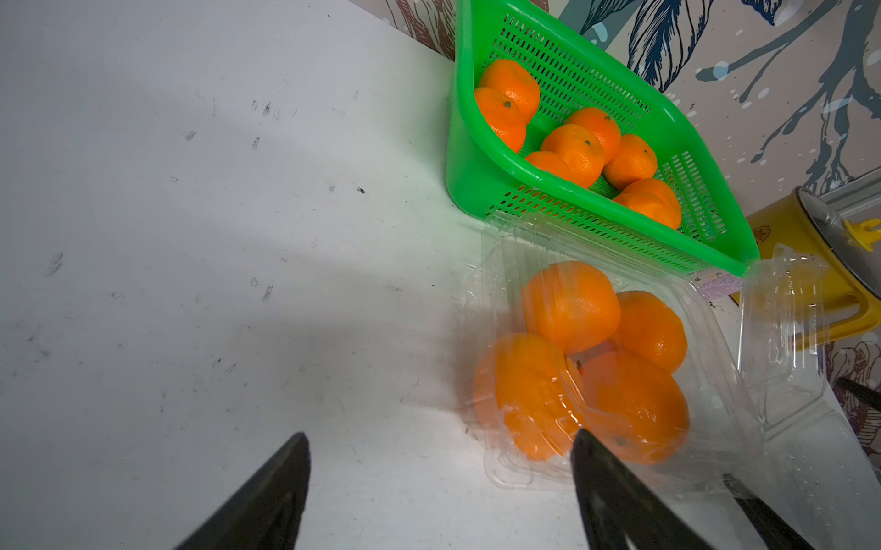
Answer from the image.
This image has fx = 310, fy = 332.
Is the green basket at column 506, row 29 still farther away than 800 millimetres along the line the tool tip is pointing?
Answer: no
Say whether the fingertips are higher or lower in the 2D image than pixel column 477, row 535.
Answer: In the 2D image, the fingertips appear higher than pixel column 477, row 535.
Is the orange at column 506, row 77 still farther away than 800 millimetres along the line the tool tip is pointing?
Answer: no
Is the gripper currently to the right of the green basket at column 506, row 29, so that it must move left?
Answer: no
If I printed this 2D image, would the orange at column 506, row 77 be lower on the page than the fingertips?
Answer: No.
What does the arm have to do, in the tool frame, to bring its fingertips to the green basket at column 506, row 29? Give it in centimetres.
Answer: The fingertips will meet the green basket at column 506, row 29 after a gripper-frame move of 7.9 centimetres right, 15.8 centimetres up and 37.3 centimetres forward.
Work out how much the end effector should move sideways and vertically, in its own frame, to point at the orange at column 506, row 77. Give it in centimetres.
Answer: Aligning the claw with the orange at column 506, row 77 in the tool frame takes 7.4 centimetres right and 11.1 centimetres up.
